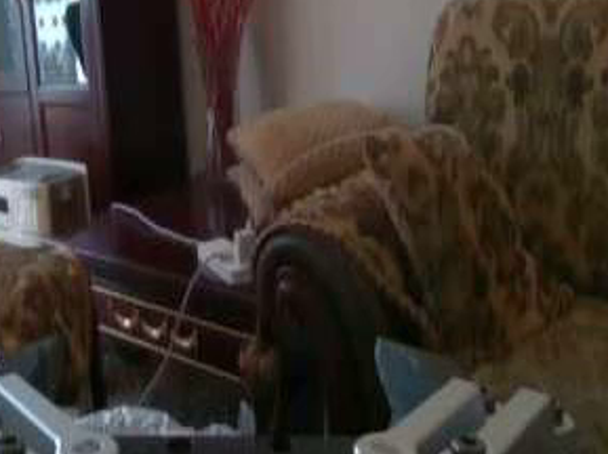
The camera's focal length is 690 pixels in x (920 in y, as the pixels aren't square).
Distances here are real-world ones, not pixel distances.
The distance of the point at (312, 9) from the point at (390, 261) is about 1.12 m.
When the point at (312, 9) and the point at (171, 297) are compared by camera distance, the farther is the point at (312, 9).
Along the camera's viewing axis, the point at (34, 83) is 2.65 m out.
Of the point at (390, 261) and the point at (87, 70), the one sitting further away is the point at (87, 70).
Measured from the camera, the closer of the point at (280, 3) and the point at (360, 259) is the point at (360, 259).
The distance from the point at (87, 70) to the point at (171, 297) is 0.98 m.
